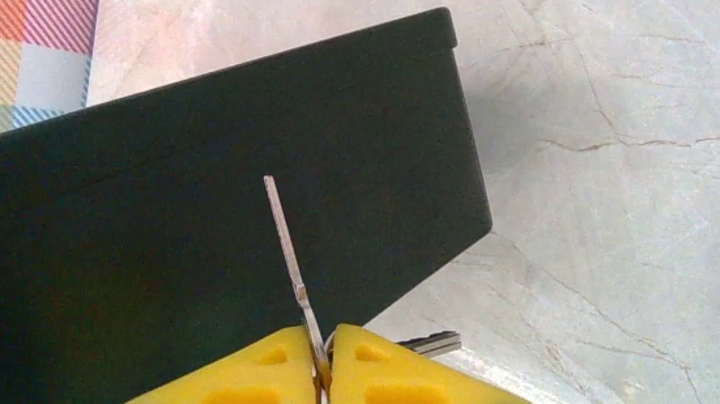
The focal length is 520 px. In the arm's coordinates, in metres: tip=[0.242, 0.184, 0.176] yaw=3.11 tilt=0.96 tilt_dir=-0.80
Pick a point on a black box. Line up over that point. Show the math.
Black box: at (201, 241)
Going straight down, the gripper lands at: (619, 287)
Gap right in the picture: about -0.042 m
Gap up in the picture: about 0.022 m
Picture right, in the arm's axes = (cos(yaw), sin(yaw)) = (cos(3.11), sin(3.11)) = (-1.000, 0.032)
Picture up, in the arm's axes = (-sin(yaw), cos(yaw)) = (-0.032, -1.000)
Move = gap right * picture right + gap up * picture up = -0.042 * (-1.000, 0.032) + 0.022 * (-0.032, -1.000) = (0.041, -0.023) m
Target = tip + move = (0.242, 0.184) + (0.041, -0.023) = (0.283, 0.161) m
Distance to move = sqrt(0.041^2 + (-0.023)^2) = 0.047 m
Already lined up (within 0.02 m)? 0.047 >= 0.02, so no
